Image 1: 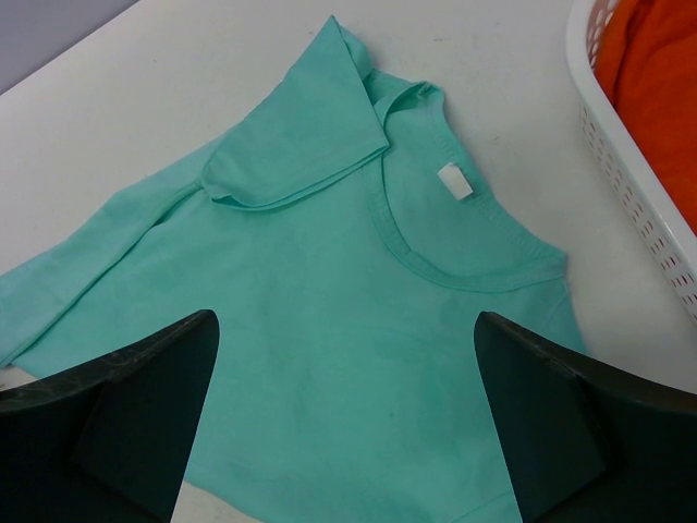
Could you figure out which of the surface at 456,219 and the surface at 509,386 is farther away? The surface at 456,219
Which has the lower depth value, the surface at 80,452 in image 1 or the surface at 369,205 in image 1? The surface at 80,452 in image 1
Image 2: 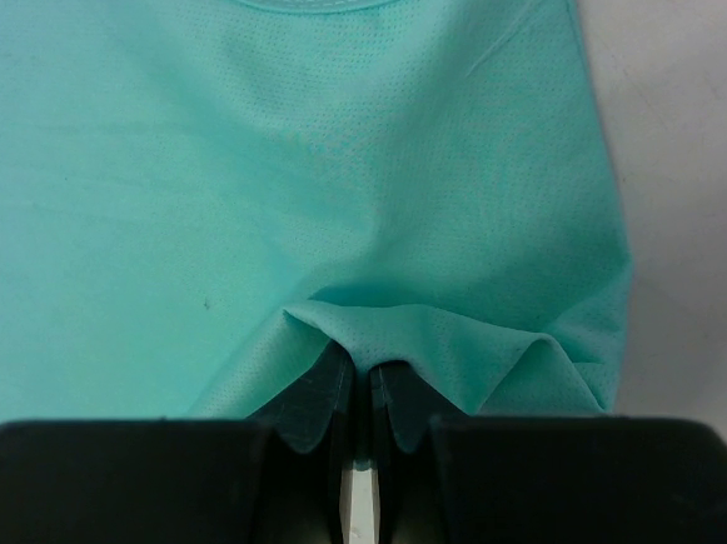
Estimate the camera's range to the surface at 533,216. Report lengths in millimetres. About 184 millimeters
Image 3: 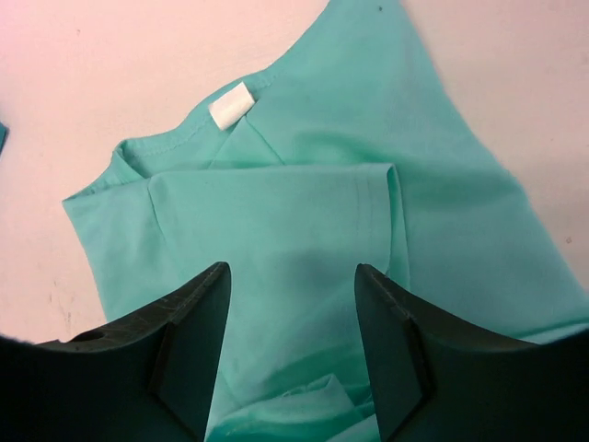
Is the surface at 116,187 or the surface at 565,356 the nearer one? The surface at 565,356
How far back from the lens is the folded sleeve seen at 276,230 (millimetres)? About 205 millimeters
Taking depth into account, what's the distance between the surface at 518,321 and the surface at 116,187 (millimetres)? About 245 millimeters
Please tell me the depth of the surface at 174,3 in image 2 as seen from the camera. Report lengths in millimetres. About 183 millimeters
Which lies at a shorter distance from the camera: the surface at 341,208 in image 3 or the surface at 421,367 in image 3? The surface at 421,367 in image 3
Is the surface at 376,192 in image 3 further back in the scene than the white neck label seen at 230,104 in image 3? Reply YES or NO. NO
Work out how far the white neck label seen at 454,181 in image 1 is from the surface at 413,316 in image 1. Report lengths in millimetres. About 102 millimeters
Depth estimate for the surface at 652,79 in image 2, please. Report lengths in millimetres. About 161 millimeters
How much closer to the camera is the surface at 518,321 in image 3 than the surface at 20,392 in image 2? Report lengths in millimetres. 75 millimeters
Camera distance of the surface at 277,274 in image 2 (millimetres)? About 205 millimeters
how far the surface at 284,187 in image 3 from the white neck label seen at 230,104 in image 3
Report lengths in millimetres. About 62 millimeters
